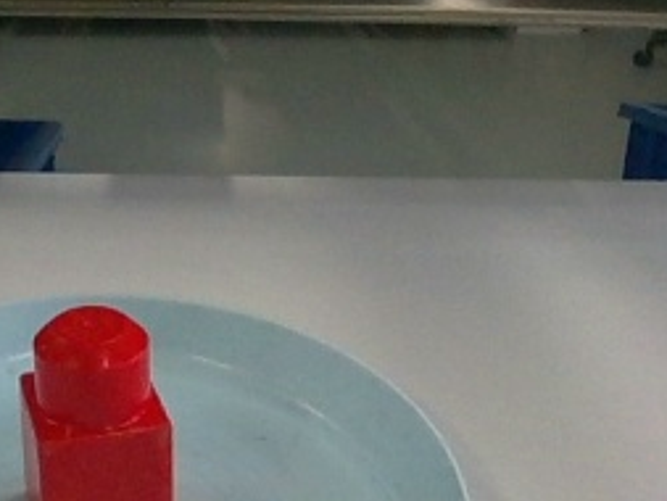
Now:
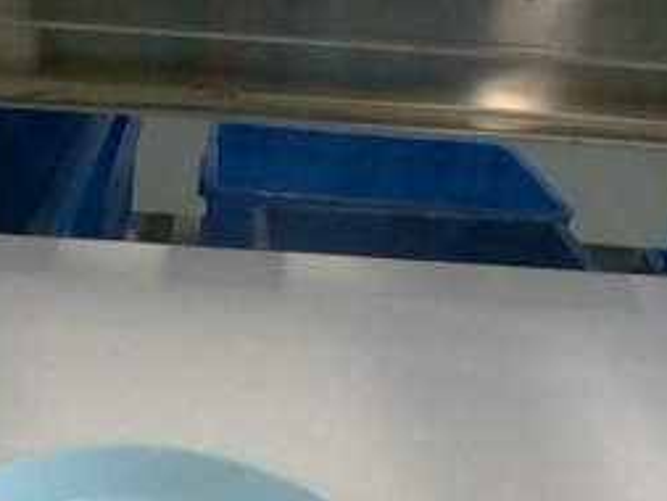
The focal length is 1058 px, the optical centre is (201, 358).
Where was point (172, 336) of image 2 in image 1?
[123, 241]
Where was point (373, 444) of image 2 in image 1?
[331, 311]
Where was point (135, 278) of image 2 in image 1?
[81, 198]
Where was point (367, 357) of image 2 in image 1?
[319, 248]
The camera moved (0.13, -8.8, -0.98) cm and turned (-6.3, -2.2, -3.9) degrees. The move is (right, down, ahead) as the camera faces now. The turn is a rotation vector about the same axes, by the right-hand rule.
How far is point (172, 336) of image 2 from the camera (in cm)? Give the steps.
Match in image 1: (123, 241)
Lens distortion: small
With the camera's turn undone = (123, 241) rotated by (6.3, 2.2, 3.9) degrees = (175, 118)
Disparity in y = 118 − 336 = -218 px
Pixels from centre = 118 − 358 = -240 px
Depth = (focal length × move down − pixels from centre × move ahead) / disparity = (1058 × (-8.8) − (-240) × (-0.98)) / (-218) = (-9310.4 − 235.2) / (-218) = -9545.6 / (-218) = 43.8 cm
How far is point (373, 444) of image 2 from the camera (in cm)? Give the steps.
Match in image 1: (331, 311)
Lens distortion: small
With the camera's turn undone = (331, 311) rotated by (6.3, 2.2, 3.9) degrees = (381, 203)
Disparity in y = 203 − 444 = -241 px
Pixels from centre = 203 − 358 = -155 px
Depth = (focal length × move down − pixels from centre × move ahead) / disparity = (1058 × (-8.8) − (-155) × (-0.98)) / (-241) = (-9310.4 − 151.9) / (-241) = -9462.3 / (-241) = 39.3 cm
